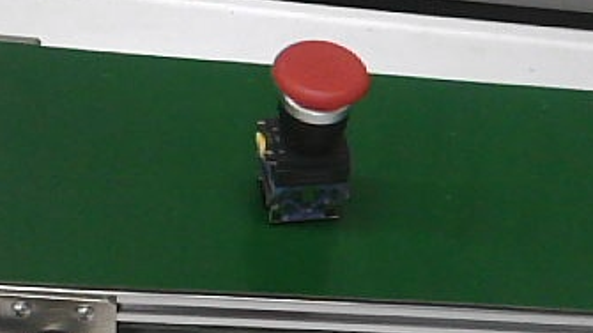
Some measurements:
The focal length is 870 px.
> the red button, width
I need it in metres. Return JSON.
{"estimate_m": 0.036}
> What's the camera's distance to the red button (metres)? Return JSON.
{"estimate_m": 0.329}
